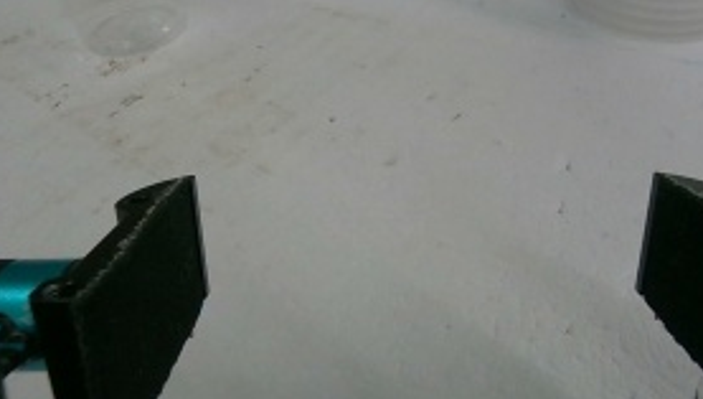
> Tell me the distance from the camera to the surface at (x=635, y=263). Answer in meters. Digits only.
0.143
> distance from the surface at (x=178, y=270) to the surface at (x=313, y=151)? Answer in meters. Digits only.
0.101
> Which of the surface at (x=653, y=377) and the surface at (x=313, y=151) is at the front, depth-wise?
surface at (x=653, y=377)
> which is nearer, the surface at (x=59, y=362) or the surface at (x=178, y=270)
surface at (x=59, y=362)
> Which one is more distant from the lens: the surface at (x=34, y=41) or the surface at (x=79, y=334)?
surface at (x=34, y=41)
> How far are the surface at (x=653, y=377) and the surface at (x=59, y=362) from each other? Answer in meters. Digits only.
0.117
